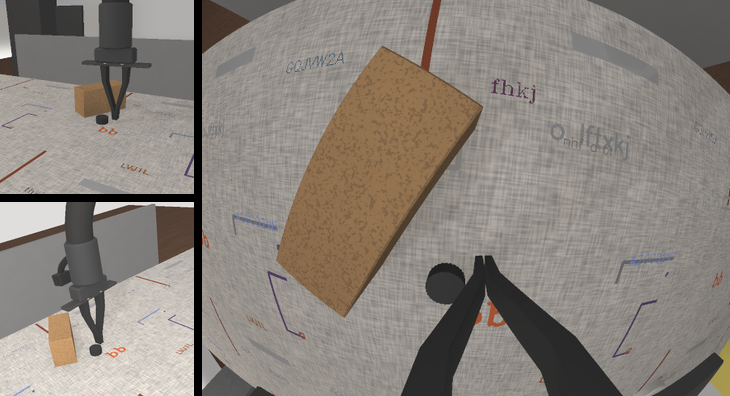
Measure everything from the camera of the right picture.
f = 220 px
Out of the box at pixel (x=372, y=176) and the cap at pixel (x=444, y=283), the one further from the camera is the cap.
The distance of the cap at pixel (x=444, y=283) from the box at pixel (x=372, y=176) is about 85 mm.
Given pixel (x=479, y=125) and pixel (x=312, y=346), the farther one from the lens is pixel (x=312, y=346).
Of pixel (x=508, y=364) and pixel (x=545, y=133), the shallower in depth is pixel (x=545, y=133).
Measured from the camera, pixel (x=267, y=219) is 134 mm away.
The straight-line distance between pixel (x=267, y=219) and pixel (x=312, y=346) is 140 mm.
